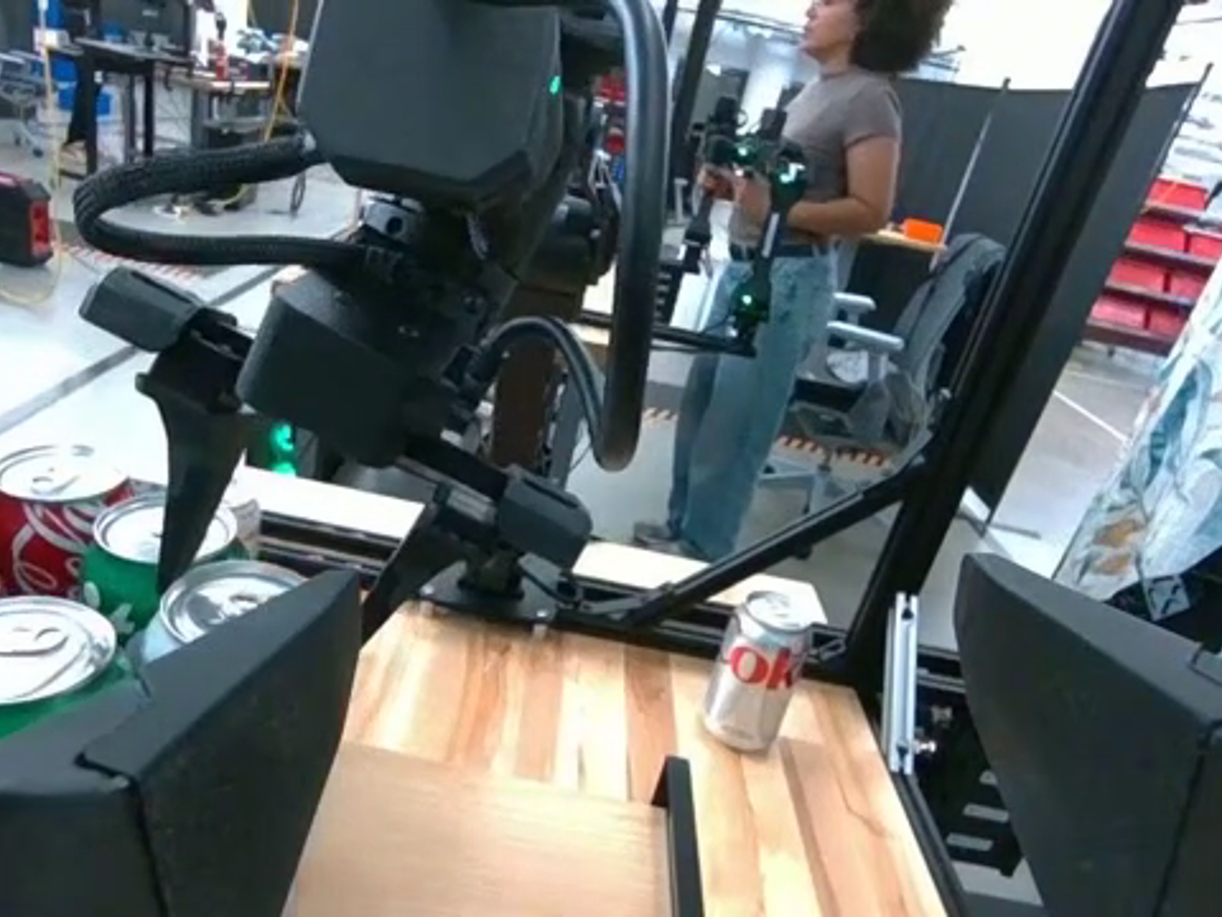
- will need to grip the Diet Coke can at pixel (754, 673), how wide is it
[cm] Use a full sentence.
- Width-wise, the Diet Coke can at pixel (754, 673) comes in at 5.8 cm.
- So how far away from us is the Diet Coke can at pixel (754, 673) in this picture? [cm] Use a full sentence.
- The distance between the lens and the Diet Coke can at pixel (754, 673) is 64.3 cm.
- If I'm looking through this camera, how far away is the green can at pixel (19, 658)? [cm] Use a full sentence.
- The camera sees the green can at pixel (19, 658) at a depth of 25.6 cm.
